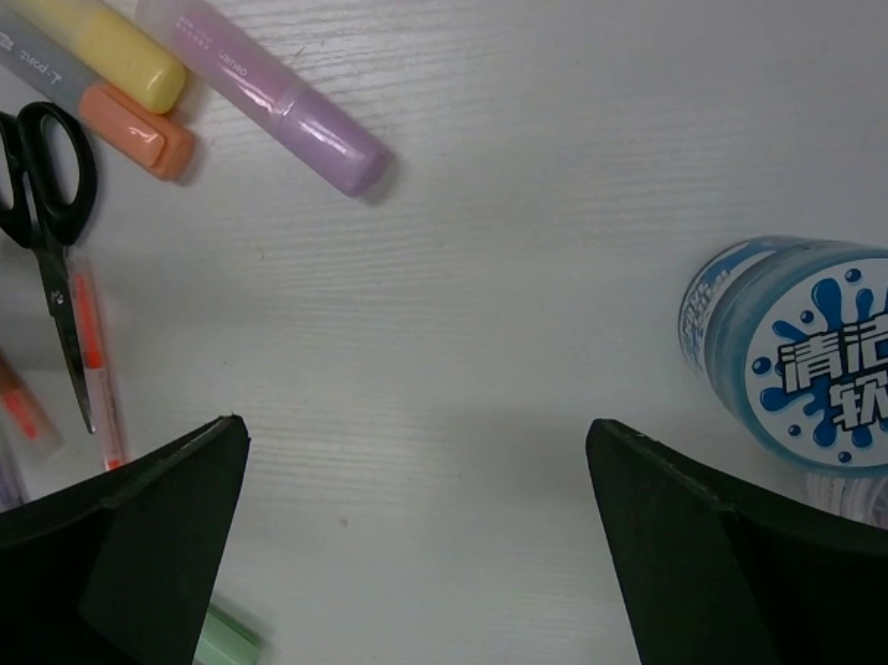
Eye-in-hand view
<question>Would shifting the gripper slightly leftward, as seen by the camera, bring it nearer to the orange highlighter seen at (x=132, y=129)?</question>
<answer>yes</answer>
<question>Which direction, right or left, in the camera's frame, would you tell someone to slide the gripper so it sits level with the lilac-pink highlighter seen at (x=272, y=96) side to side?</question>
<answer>left</answer>
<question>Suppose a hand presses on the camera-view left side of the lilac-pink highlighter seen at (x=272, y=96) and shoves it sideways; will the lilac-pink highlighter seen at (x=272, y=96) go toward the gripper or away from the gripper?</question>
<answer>toward the gripper</answer>
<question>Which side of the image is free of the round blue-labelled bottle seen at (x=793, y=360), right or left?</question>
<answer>left</answer>
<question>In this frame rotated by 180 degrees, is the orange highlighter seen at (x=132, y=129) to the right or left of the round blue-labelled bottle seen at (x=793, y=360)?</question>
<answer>right</answer>
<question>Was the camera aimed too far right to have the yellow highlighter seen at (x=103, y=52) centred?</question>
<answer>yes</answer>
